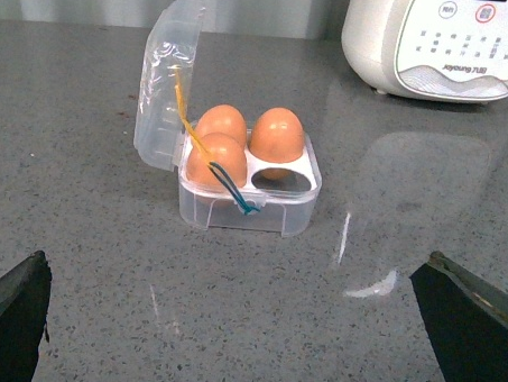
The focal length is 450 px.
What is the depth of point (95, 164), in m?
0.388
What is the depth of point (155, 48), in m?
0.262
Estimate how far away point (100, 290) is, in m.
0.267
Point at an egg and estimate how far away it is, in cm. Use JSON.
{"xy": [221, 119], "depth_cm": 33.6}
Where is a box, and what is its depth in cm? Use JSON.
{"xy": [286, 200], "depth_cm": 29.8}
